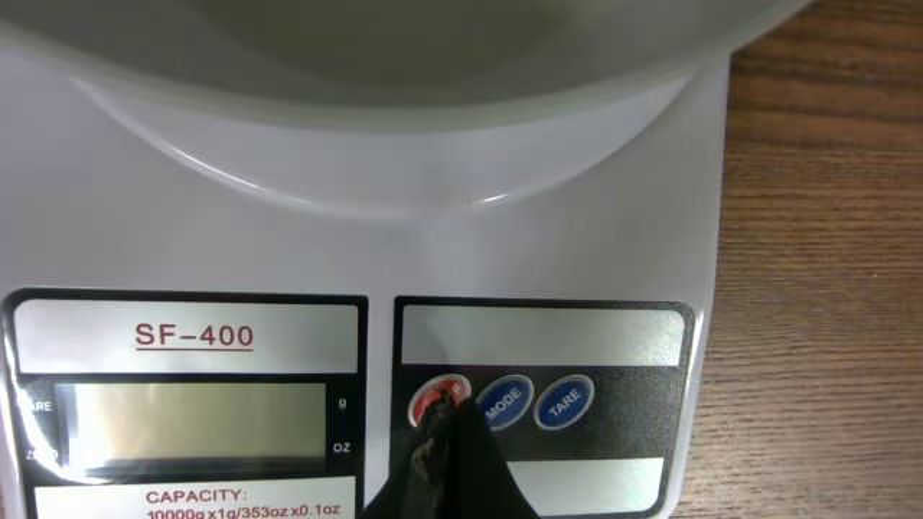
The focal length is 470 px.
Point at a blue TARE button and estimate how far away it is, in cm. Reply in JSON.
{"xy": [566, 401], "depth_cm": 10.8}
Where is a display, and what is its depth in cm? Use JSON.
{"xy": [136, 423], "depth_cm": 9.6}
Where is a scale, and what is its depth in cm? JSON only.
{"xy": [245, 319], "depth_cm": 9.5}
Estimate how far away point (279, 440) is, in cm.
10.1
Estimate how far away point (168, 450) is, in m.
0.10
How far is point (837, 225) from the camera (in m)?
0.14
